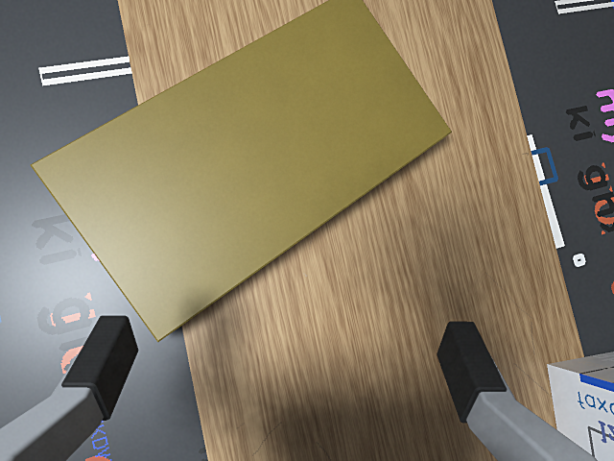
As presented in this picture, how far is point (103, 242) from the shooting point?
0.612 ft

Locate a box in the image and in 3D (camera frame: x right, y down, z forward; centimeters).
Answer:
[242, 159], at (-3.4, -3.7, 20.4)

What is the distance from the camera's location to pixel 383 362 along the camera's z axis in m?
0.231

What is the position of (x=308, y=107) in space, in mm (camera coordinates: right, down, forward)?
(1, -69, 215)

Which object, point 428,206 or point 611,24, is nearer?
point 428,206

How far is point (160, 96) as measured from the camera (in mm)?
199

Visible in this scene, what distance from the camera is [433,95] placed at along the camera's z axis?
0.257m

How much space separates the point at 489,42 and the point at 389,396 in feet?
0.807

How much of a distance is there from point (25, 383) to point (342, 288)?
17.2cm

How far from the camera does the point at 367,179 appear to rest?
21.8cm

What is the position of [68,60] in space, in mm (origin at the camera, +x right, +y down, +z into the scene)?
(-132, -93, 213)

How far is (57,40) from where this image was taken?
21.3 cm

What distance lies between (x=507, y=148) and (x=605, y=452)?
189mm

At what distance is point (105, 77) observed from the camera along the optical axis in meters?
0.216

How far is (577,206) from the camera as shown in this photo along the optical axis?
271mm

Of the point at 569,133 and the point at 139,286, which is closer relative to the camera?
the point at 139,286

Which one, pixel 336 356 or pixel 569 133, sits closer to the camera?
pixel 336 356

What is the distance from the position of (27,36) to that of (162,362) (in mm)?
191
